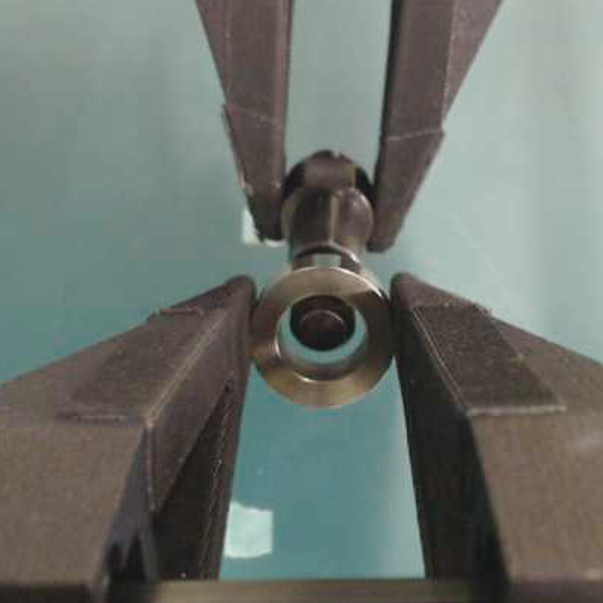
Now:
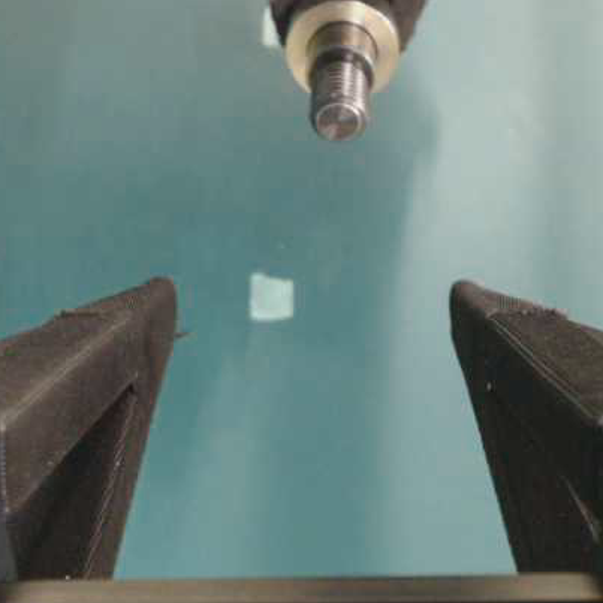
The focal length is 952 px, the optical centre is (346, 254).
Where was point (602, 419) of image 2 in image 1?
on the gripper
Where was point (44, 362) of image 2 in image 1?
on the gripper
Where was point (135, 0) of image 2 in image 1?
[108, 175]
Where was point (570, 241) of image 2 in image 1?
hidden
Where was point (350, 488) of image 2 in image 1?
out of view
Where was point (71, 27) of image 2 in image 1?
[39, 204]
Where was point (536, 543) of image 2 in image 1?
on the gripper
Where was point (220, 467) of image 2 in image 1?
out of view
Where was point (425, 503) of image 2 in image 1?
out of view
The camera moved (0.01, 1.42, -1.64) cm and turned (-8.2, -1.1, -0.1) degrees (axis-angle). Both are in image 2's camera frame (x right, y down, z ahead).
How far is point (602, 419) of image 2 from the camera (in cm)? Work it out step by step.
In image 1: it moves with the camera, so can't triangulate
Estimated depth ~ 8.4 cm
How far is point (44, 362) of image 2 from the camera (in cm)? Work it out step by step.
In image 1: it moves with the camera, so can't triangulate
Estimated depth ~ 10.3 cm
